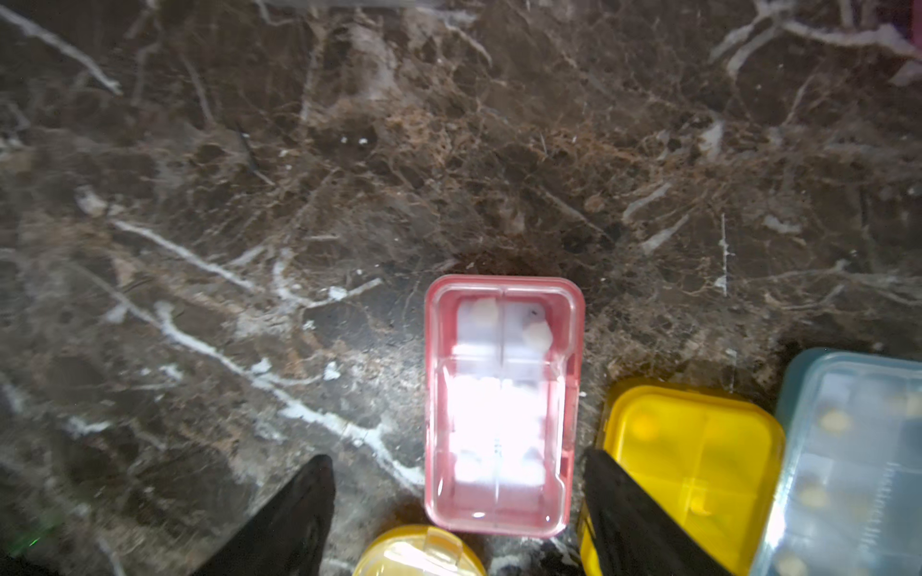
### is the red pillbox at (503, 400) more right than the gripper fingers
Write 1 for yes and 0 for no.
1

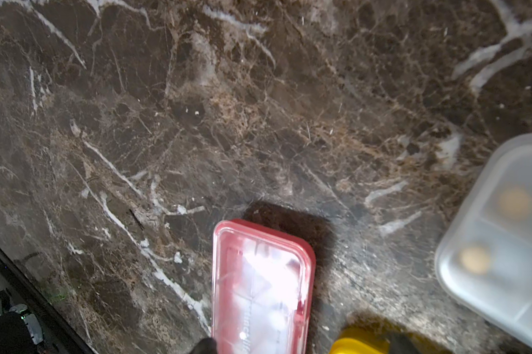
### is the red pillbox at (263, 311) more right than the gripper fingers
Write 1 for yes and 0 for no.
0

